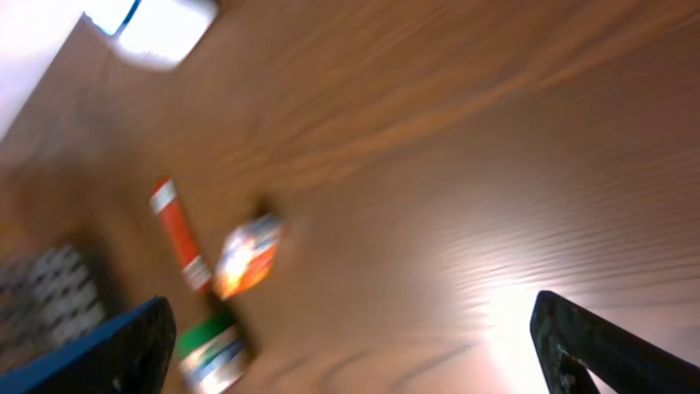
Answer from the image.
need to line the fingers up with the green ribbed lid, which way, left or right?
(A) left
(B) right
(A)
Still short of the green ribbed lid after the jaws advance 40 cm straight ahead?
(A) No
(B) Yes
(A)
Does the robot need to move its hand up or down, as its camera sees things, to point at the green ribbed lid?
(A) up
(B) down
(B)
